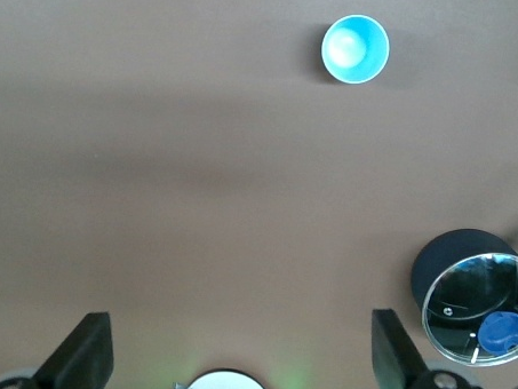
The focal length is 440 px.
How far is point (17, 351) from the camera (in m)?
0.741
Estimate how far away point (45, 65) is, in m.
0.607
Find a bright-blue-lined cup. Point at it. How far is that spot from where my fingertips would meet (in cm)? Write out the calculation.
Where the fingertips would meet: pixel (243, 316), depth ≈ 16.4 cm
Bright-blue-lined cup: pixel (355, 47), depth ≈ 57.6 cm
Ahead = object depth − fingertip depth = 57.6 − 16.4 = 41.2 cm
Right of the fingertips ≈ 11.8 cm
Down from the fingertips ≈ -20.0 cm
Distance = √(ahead² + right² + down²) = √(41.2² + 11.8² + (-20.0)²) = 47.3 cm
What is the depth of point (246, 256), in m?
0.672
